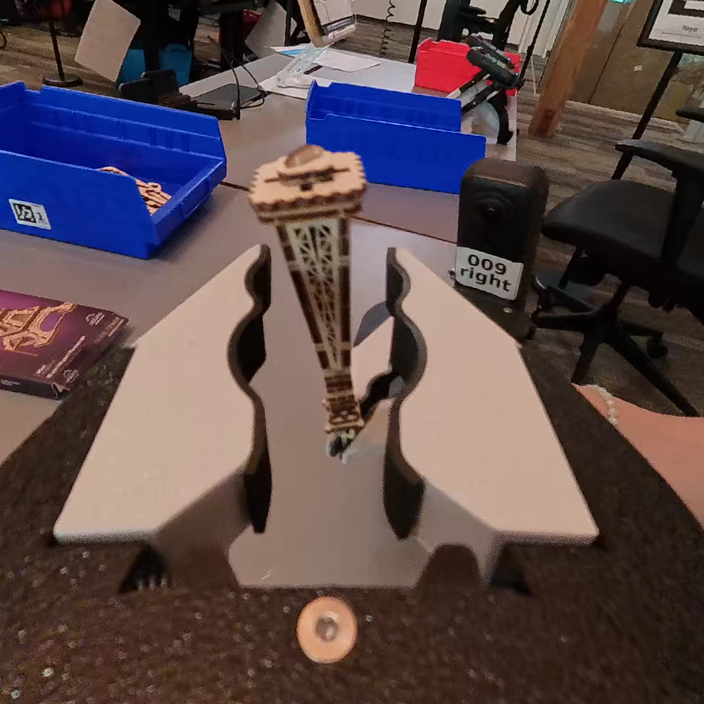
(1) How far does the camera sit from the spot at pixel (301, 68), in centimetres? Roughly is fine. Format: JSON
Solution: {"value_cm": 113}
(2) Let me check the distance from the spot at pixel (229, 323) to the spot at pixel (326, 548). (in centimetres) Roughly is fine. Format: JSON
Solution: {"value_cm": 25}
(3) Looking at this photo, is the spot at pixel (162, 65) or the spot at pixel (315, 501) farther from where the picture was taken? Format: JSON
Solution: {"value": "spot at pixel (162, 65)"}
